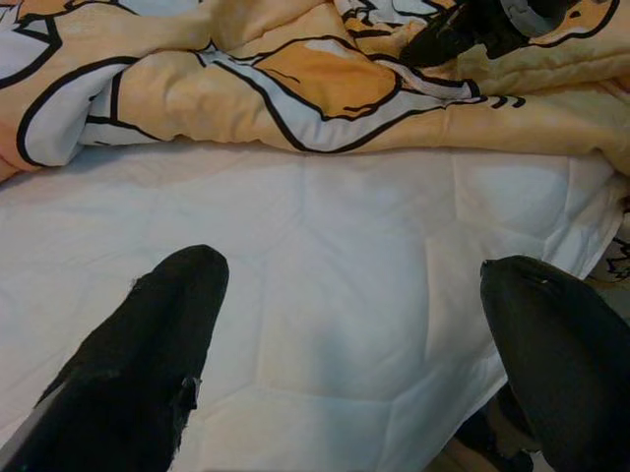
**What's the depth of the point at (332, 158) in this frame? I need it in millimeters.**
The camera is 313 millimeters from the point at (332, 158).

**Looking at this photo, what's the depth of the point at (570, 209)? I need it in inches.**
About 13.5 inches.

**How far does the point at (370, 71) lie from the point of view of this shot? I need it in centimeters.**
Estimated at 33.0 centimeters.

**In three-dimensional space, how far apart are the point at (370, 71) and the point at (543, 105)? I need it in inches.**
5.6 inches

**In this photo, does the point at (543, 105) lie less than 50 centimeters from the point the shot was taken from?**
yep

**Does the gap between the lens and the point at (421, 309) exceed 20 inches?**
nope

